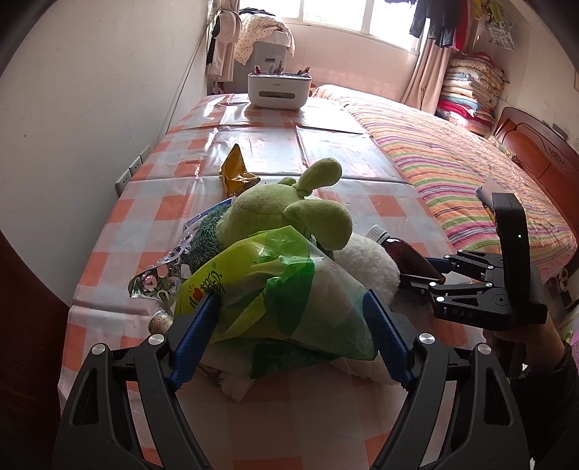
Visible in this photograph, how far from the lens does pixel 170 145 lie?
0.43 m

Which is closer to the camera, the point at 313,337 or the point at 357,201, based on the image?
the point at 313,337

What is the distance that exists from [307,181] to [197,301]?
3.75 inches

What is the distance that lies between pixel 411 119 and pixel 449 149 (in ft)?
1.08

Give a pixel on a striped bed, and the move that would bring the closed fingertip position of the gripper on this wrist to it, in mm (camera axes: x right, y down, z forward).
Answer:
(452,169), offset (483, -238, 383)

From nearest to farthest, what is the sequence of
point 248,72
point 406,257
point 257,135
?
point 406,257
point 257,135
point 248,72

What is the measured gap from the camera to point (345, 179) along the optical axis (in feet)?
1.27

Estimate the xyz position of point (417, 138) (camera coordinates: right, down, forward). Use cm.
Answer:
(46.1, -36.1, 65.3)

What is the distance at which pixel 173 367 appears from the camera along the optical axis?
6.0 centimetres

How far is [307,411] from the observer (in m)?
0.15

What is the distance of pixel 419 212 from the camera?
0.35 m

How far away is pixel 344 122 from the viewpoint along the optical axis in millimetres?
631

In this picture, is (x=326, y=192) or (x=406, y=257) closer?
(x=406, y=257)

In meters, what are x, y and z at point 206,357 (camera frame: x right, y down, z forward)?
(-0.057, 0.081, 0.129)

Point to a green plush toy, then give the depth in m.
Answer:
(285, 213), 0.117 m

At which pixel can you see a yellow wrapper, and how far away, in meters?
[237, 173], 0.322 meters

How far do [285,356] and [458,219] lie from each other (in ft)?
1.43

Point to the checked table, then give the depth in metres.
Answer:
(344, 152), 0.470 metres

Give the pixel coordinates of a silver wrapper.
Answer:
(156, 278)

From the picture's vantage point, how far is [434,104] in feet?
6.29

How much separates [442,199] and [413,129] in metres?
0.50

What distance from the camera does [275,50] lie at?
4.625 feet
